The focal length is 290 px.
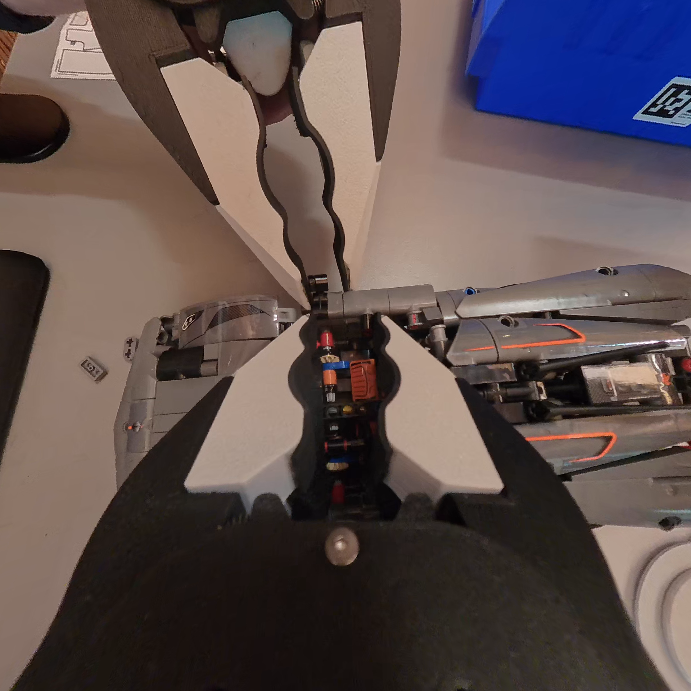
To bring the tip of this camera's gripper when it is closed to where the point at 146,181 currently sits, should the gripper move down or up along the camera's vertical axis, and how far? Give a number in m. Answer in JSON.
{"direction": "up", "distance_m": 0.110}

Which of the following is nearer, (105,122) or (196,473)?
(196,473)

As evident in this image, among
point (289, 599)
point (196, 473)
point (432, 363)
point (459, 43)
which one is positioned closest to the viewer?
point (289, 599)

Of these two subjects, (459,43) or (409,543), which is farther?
(459,43)

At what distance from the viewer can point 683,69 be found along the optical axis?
186mm

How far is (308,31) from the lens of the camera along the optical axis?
0.331 feet

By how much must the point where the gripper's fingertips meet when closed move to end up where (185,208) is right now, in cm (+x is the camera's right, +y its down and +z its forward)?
(-12.0, -8.7, 6.4)

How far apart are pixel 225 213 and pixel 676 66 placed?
0.297 m

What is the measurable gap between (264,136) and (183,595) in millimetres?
132

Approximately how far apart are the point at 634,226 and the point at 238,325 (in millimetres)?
293

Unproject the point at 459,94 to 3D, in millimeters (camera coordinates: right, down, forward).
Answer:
(96, -211, 244)

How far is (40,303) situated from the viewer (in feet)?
0.646

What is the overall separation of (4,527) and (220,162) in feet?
0.776

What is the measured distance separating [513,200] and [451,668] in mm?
266

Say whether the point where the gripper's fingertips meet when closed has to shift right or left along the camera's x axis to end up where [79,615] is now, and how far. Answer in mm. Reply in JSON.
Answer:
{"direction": "left", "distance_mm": 41}

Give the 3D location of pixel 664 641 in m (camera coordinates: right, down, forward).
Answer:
(0.170, 0.158, 0.154)

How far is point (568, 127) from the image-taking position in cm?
23.8

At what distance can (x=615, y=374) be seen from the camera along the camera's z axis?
0.399ft

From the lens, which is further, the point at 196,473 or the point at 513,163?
the point at 513,163

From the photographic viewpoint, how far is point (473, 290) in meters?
0.154

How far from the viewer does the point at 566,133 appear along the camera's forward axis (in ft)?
0.778

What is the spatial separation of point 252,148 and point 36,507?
23.2 centimetres

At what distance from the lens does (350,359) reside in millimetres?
167

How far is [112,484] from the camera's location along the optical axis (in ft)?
0.570

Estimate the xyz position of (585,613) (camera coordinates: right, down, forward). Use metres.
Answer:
(0.037, 0.042, 0.045)

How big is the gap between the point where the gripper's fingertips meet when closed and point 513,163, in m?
0.201

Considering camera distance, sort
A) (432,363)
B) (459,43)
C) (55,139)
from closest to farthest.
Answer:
(432,363), (55,139), (459,43)
